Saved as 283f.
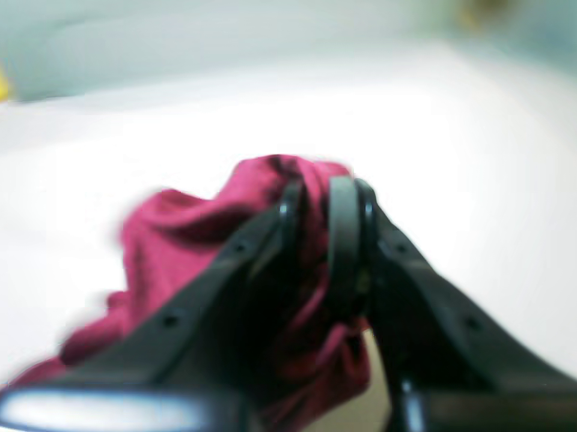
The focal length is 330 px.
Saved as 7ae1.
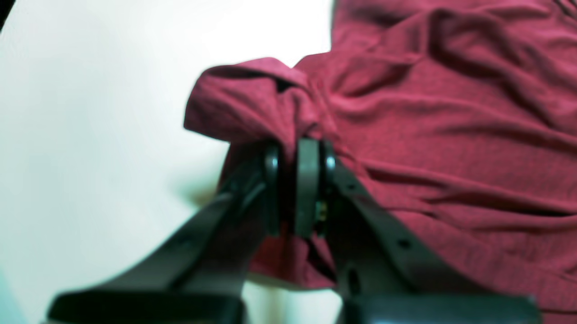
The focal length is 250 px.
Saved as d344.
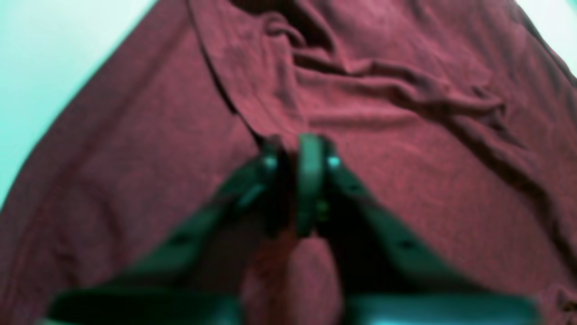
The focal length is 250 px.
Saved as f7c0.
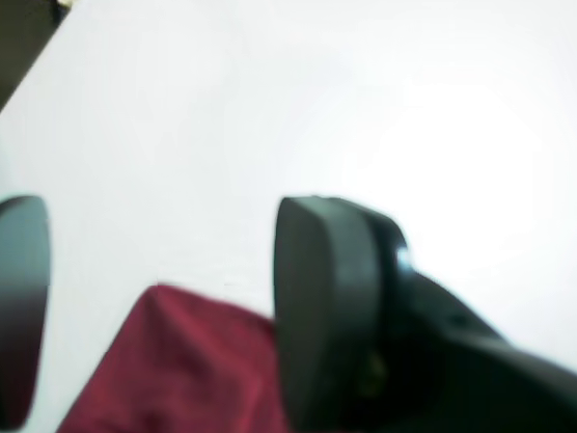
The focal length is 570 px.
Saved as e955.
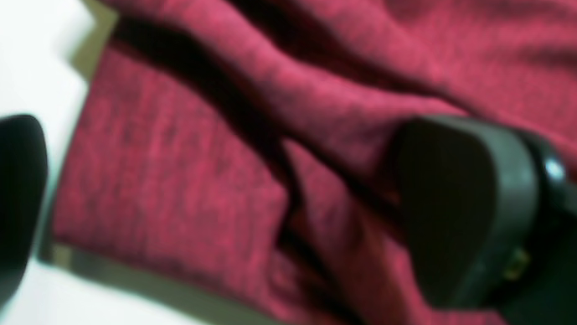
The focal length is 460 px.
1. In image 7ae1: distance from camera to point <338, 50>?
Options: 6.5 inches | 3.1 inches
6.5 inches
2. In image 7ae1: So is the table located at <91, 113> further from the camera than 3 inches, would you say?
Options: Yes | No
Yes
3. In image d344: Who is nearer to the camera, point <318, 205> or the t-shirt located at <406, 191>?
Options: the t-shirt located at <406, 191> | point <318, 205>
point <318, 205>
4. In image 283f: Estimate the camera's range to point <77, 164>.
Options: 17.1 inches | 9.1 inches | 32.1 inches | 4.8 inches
17.1 inches
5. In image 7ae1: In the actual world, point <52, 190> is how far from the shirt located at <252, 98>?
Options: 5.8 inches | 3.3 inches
5.8 inches
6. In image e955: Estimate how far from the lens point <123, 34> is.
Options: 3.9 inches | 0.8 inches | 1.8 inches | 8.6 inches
3.9 inches
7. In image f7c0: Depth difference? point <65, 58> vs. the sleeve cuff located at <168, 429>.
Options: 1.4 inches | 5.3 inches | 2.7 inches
2.7 inches
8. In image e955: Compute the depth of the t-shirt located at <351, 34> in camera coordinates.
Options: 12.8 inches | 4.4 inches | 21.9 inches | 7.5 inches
4.4 inches
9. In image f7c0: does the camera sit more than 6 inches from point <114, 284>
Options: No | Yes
Yes
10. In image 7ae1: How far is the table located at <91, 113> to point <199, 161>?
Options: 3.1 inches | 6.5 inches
3.1 inches
